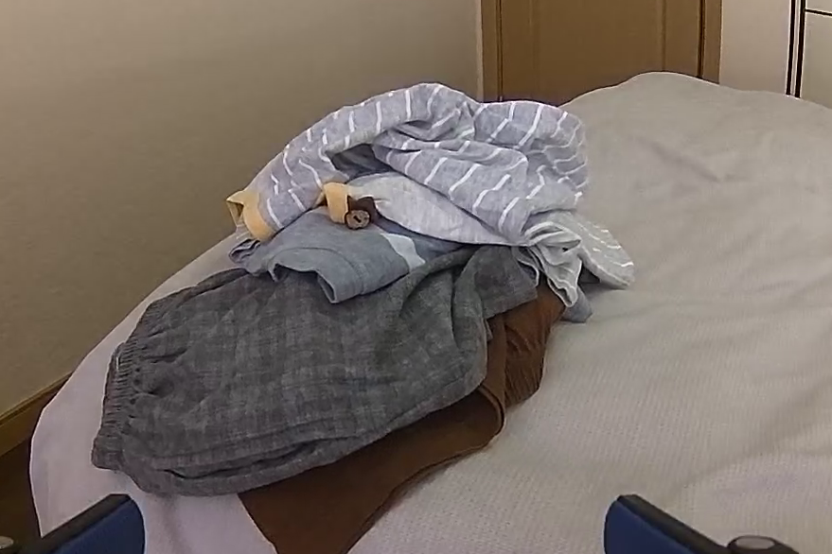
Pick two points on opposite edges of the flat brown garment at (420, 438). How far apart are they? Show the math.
Real size: about 19.3 cm
Endpoints: (270, 543), (547, 351)
Size in the image = sqrt((547 - 270)^2 + (543 - 351)^2) = 337 px
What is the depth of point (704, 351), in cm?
44.8
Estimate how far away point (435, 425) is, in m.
0.356
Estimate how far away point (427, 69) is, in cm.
222.3
